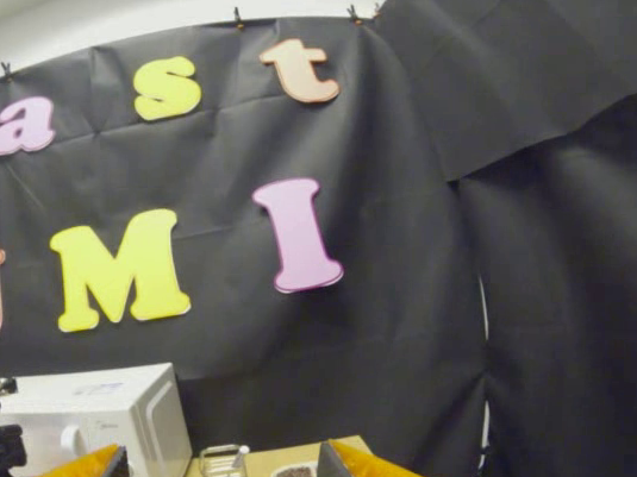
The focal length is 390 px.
From this vantage point, how far off is the spot at (182, 319)? I need it in m. roughly 0.814 meters
distance the spot at (122, 201) and the spot at (29, 218)
I need it in m. roughly 0.268 meters
How far does the spot at (29, 218) lie from the point of view of this shot? I need it in m. roughly 0.786 meters
distance from camera to the spot at (237, 71)? I need it in m. roughly 1.005 meters
Need depth of the spot at (37, 111) from the camera. I need it in m. roughly 0.848 meters
